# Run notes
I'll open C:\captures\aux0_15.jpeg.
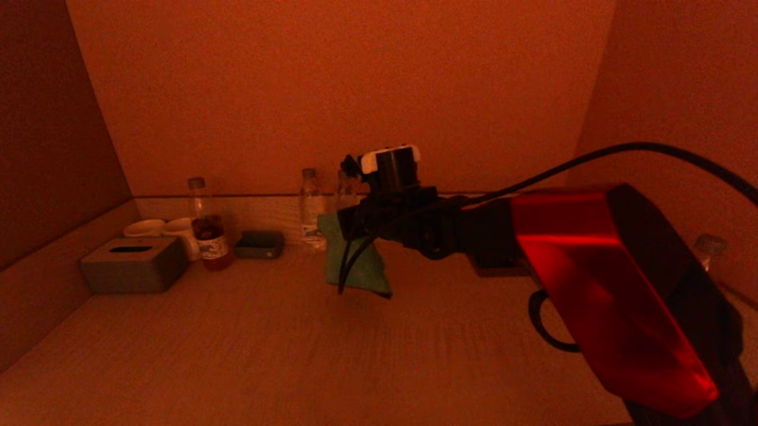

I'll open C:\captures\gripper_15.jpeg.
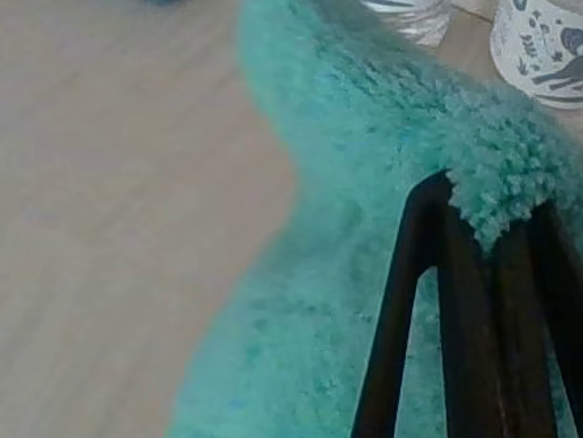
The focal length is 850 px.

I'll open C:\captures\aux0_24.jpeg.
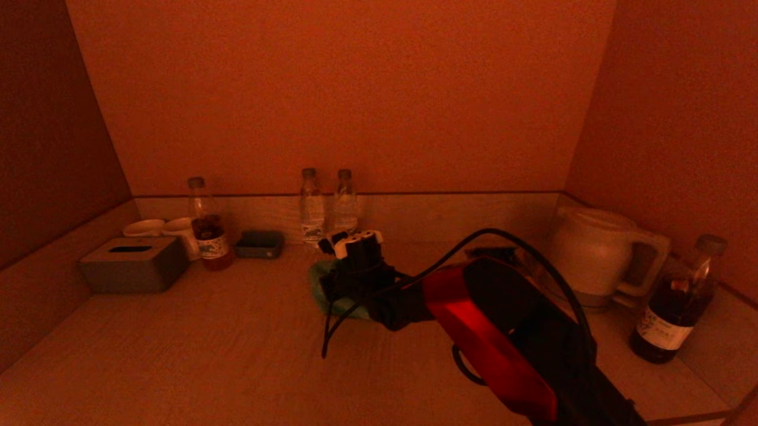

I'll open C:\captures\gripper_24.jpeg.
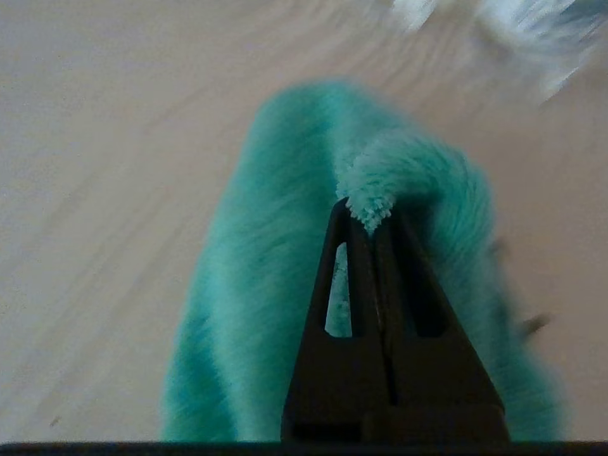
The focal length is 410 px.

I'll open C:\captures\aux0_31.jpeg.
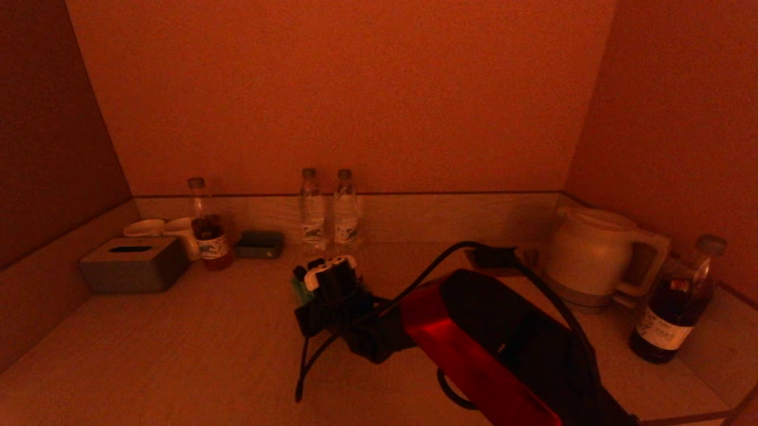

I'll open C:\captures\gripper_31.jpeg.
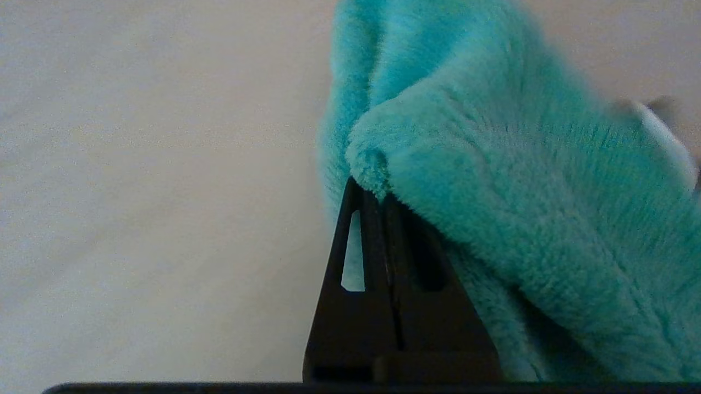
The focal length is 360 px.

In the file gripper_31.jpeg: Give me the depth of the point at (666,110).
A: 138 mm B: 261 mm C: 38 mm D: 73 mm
A
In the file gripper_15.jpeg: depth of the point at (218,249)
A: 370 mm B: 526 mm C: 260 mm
A
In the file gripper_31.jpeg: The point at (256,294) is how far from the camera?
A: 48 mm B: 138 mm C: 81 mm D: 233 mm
B
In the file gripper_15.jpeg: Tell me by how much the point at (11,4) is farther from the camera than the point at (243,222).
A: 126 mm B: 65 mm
B
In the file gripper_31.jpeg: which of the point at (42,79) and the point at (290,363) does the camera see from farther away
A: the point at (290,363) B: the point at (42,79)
B
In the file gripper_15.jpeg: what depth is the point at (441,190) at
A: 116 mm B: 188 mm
A
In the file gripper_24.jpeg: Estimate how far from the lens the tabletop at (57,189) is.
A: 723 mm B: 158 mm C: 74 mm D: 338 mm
B
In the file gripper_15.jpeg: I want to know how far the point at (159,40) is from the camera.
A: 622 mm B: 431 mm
B
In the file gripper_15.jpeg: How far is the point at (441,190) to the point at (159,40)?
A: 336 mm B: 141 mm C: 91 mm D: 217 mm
A
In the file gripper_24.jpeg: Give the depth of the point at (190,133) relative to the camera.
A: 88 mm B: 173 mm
B
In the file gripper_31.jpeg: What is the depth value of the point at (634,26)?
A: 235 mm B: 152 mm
B
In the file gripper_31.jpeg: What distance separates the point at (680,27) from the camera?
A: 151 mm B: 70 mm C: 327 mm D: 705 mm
A
